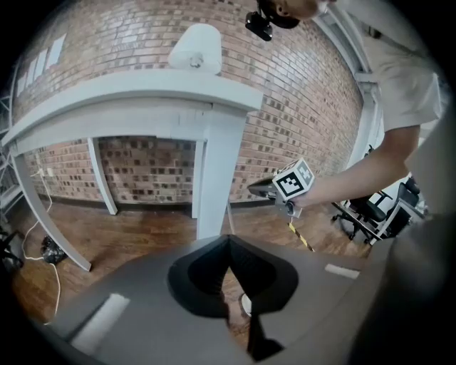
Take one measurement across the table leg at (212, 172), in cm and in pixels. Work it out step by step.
Physical size ~ 4.8 cm
Edge pixels: (202, 171), (232, 176)
Size in pixels = sqrt((232 - 202)**2 + (176 - 171)**2) = 30 px
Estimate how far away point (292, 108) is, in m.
0.739
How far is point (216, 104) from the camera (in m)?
0.118
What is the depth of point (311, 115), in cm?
81.8
